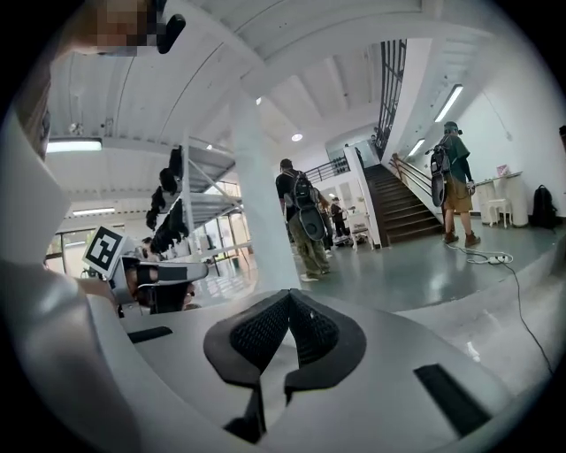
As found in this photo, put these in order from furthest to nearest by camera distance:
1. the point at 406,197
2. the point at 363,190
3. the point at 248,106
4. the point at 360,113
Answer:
the point at 360,113 > the point at 406,197 > the point at 363,190 > the point at 248,106

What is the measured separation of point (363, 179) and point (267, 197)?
2.131 meters

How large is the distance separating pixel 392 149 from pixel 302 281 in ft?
15.228

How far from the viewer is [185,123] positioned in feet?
4.489

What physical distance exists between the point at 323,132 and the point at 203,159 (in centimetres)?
719.7

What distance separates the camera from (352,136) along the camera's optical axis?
225.58 inches

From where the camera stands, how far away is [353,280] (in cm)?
144.5

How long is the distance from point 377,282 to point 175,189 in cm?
206.9

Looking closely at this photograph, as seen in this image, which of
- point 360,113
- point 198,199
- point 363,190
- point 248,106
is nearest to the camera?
point 198,199

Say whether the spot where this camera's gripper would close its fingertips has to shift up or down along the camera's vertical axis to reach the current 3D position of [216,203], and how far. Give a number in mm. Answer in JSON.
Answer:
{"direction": "up", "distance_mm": 259}

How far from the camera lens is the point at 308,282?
5.702 feet

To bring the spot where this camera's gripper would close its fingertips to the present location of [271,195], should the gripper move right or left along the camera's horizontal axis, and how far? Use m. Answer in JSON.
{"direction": "left", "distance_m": 0.132}

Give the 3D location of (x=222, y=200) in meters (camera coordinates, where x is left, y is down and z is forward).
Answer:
(0.586, -0.223, 1.101)

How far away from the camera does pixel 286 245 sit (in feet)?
3.734

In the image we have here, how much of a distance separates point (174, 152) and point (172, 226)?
1.698ft

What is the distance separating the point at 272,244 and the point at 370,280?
1186mm

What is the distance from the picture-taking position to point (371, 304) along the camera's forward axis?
90.0 centimetres

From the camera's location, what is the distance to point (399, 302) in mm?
783

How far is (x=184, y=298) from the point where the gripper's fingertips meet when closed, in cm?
18.5

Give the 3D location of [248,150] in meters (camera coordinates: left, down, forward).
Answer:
(0.331, -0.626, 1.008)

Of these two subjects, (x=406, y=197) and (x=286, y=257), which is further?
(x=406, y=197)

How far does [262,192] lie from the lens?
3.300 ft

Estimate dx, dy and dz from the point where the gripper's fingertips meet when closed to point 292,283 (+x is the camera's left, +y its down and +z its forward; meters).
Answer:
(-0.039, 0.446, 0.985)

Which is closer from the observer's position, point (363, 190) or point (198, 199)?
point (198, 199)

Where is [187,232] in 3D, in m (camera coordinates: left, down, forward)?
(0.620, 0.041, 0.700)

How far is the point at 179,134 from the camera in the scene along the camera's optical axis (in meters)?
1.519

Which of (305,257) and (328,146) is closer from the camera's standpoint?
(305,257)
